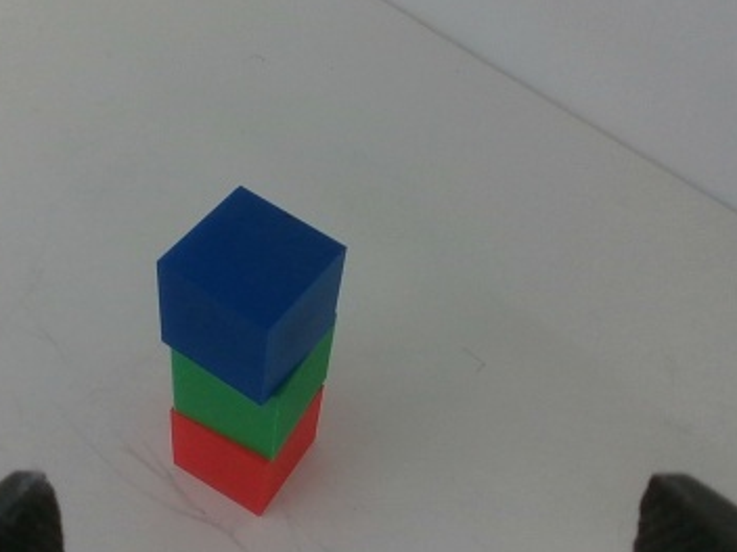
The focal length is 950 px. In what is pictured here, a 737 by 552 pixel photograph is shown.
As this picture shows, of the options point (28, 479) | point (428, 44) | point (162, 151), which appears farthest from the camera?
point (428, 44)

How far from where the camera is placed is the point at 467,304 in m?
0.53

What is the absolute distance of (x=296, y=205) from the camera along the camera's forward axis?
55.6 cm

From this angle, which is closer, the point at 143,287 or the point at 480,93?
the point at 143,287

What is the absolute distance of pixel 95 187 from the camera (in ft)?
1.78

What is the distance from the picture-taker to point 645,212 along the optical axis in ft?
1.96

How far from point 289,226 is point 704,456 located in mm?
269

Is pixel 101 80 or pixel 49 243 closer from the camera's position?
pixel 49 243

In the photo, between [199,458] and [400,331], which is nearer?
[199,458]

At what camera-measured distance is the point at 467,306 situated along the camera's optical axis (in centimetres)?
53.2

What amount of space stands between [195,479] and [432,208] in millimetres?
223

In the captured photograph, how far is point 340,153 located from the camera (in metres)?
0.59

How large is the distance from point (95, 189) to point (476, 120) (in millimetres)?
249

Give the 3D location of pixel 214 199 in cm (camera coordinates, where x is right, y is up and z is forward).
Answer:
(-9.0, 4.5, 54.9)

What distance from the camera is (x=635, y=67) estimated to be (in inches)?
23.83

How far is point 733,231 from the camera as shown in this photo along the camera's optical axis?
23.55 inches

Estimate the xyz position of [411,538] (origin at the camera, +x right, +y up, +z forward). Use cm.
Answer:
(2.0, -12.2, 44.3)

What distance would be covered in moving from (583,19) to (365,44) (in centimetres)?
14.4

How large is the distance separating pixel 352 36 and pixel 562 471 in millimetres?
337

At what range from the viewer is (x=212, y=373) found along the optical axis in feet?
1.21

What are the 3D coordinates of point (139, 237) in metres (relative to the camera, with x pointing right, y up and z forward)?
(-0.129, 0.022, 0.525)

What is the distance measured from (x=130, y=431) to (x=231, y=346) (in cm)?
13.3

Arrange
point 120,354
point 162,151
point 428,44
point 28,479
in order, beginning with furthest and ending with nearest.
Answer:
point 428,44 > point 162,151 > point 120,354 > point 28,479
